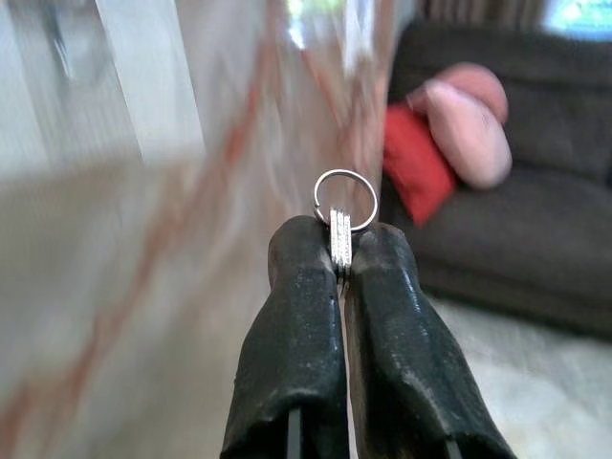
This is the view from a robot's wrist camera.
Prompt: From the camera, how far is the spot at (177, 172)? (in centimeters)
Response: about 13.7 cm

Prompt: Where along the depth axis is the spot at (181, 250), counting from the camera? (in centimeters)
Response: about 14.6 cm

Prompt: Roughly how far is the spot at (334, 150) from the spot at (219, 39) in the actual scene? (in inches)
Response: about 6.5 in

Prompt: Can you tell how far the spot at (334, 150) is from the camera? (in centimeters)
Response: about 30.4 cm

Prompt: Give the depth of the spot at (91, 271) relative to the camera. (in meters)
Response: about 0.110 m

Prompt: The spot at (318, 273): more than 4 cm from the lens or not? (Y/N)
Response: Y

